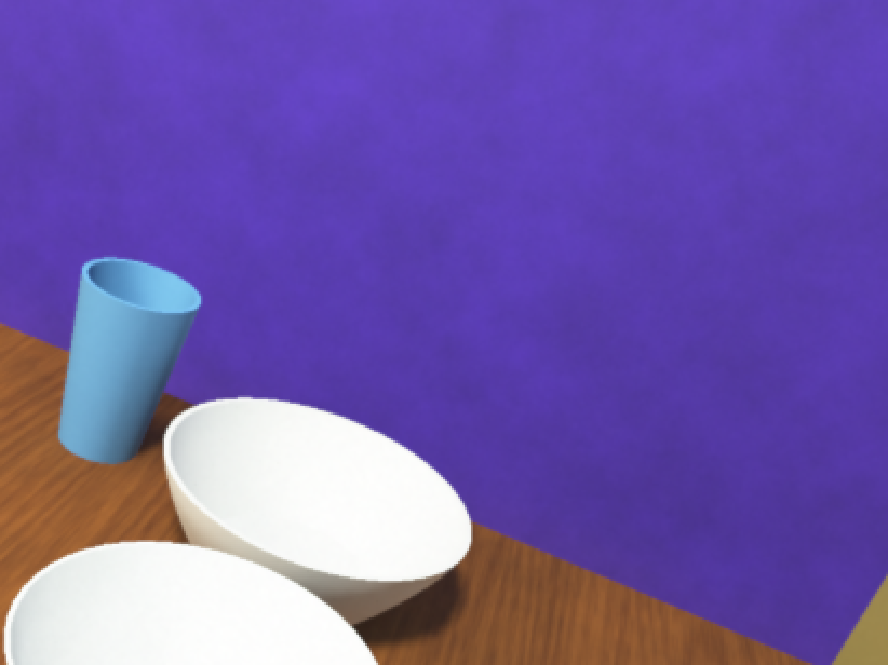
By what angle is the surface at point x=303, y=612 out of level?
70 degrees
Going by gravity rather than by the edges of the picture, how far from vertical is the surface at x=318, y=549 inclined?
90 degrees
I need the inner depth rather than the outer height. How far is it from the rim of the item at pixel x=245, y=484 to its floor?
5.5 cm
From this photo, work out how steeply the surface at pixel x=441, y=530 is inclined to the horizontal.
64 degrees
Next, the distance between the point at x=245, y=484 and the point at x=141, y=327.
10.5 cm
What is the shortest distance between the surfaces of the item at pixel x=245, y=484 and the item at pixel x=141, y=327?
3.4 cm
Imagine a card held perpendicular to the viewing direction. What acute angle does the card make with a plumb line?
19 degrees
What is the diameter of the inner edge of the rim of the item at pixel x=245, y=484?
15.9 cm
